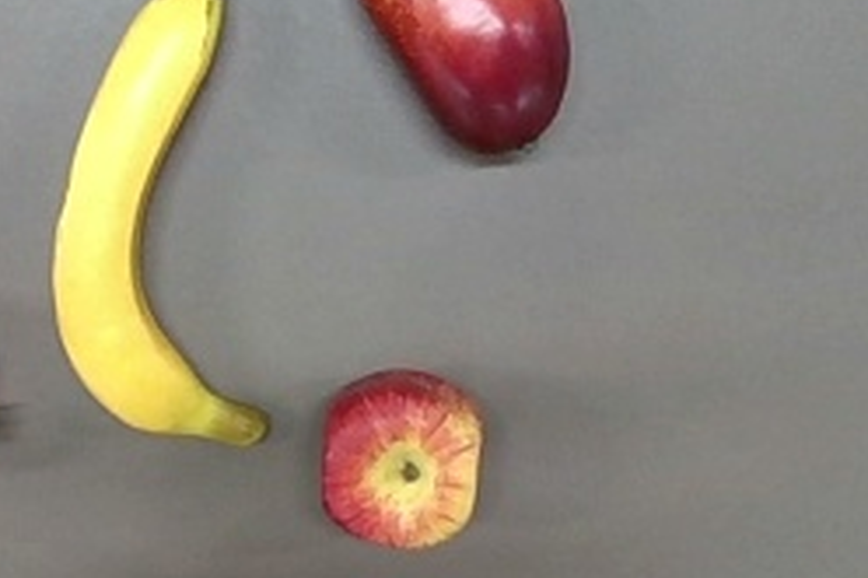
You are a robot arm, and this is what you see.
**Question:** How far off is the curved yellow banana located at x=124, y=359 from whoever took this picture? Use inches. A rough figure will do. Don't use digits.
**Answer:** Twenty-one inches.

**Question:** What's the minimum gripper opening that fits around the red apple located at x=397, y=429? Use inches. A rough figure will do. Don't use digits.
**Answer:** Two inches.

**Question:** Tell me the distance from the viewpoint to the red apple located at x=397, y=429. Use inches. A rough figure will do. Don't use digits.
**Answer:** Twenty inches.

